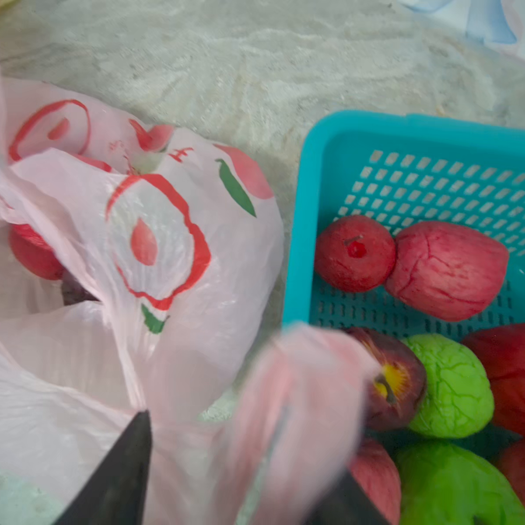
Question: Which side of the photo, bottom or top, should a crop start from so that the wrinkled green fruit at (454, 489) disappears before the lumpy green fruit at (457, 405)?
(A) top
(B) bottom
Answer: (B) bottom

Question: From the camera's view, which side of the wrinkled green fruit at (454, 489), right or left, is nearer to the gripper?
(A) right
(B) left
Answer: (B) left

